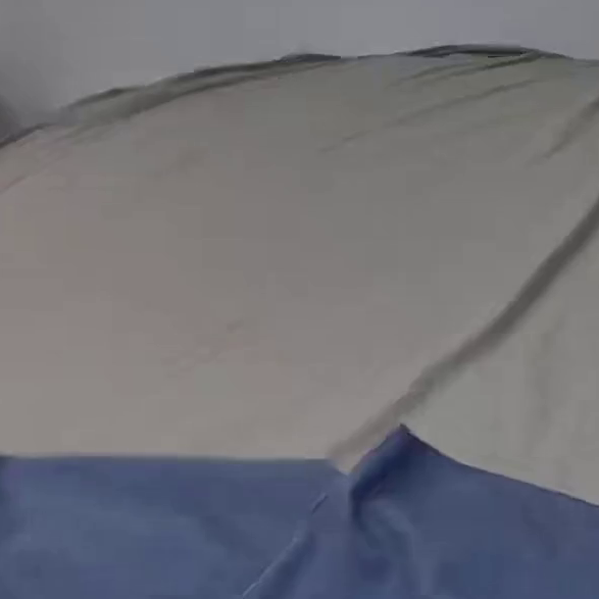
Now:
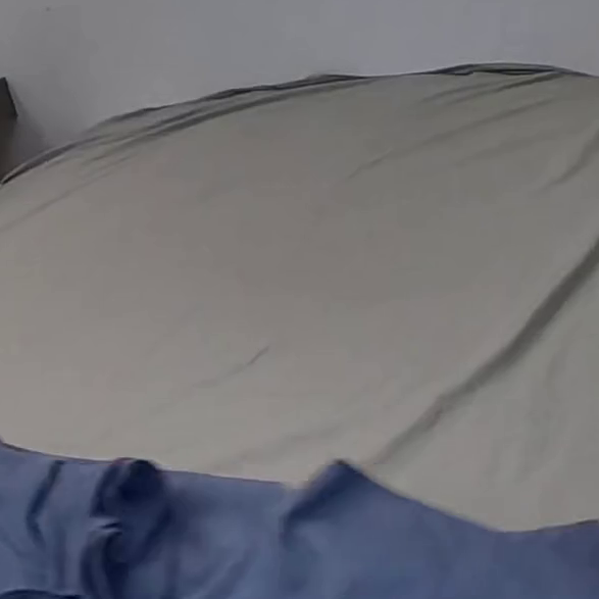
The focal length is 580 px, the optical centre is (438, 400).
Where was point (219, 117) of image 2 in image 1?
[192, 97]
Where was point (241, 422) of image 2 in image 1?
[213, 400]
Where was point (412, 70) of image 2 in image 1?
[390, 52]
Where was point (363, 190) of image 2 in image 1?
[342, 164]
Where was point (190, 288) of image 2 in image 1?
[159, 262]
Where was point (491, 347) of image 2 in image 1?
[482, 319]
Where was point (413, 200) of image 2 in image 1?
[394, 174]
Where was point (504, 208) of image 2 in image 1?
[490, 182]
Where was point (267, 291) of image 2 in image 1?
[242, 264]
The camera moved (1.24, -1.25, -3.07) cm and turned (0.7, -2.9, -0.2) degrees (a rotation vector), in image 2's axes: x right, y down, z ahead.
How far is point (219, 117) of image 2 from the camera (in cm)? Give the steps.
Same point in image 1: (192, 97)
Lens distortion: too large to triangulate
Depth by eye ~ 113.9 cm
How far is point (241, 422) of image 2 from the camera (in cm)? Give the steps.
Same point in image 1: (213, 400)
Lens distortion: too large to triangulate
Depth by eye ~ 40.8 cm
